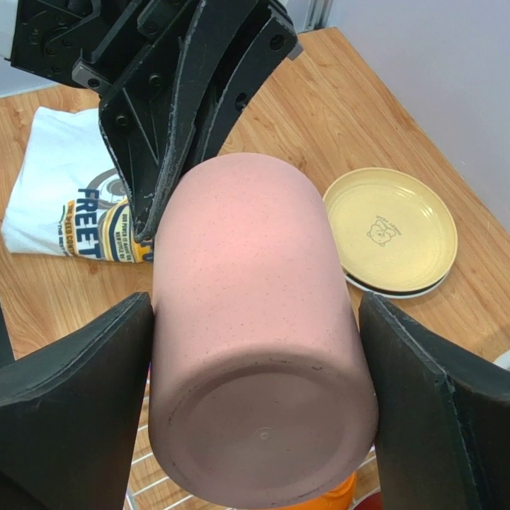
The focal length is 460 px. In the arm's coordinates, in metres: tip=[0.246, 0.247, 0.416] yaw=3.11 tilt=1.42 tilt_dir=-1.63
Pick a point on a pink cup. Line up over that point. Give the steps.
Pink cup: pixel (264, 401)
Where the gripper would land: (252, 305)
Offset right in the picture ≈ 0.001 m
Offset up in the picture ≈ -0.034 m
Picture right, in the arm's axes = (cos(yaw), sin(yaw)) = (cos(3.11), sin(3.11)) = (-1.000, 0.032)
Picture up, in the arm's axes = (-sin(yaw), cos(yaw)) = (-0.032, -1.000)
Move = offset right · picture right + offset up · picture up = 0.001 · (-1.000, 0.032) + (-0.034) · (-0.032, -1.000) = (0.000, 0.034) m
New position = tip + move = (0.246, 0.247) + (0.000, 0.034) = (0.246, 0.281) m
Distance to move = √(0.000² + 0.034²) = 0.034 m
Lined up before moving (within 0.02 m)? 0.034 ≥ 0.02, so no
